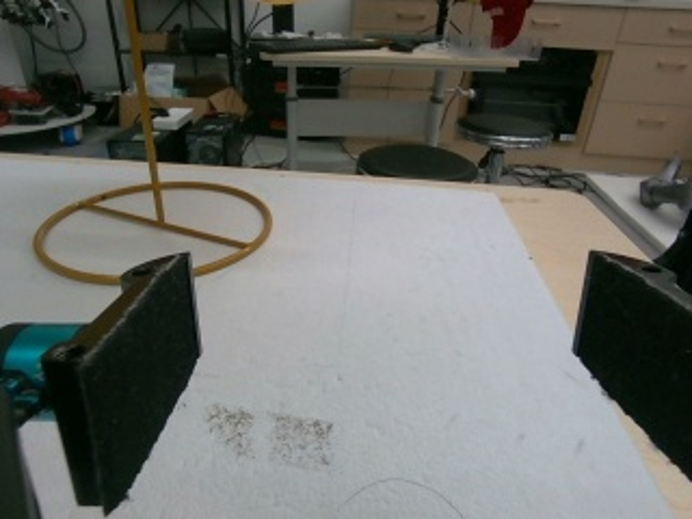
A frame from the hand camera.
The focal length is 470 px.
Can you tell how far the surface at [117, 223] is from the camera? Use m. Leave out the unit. 0.33
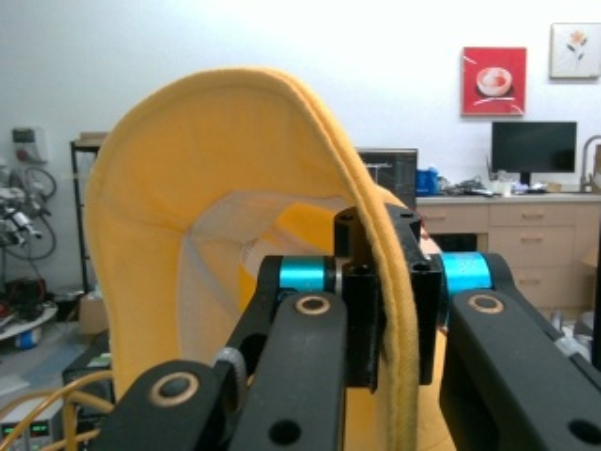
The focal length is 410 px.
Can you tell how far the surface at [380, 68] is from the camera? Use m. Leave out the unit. 3.03
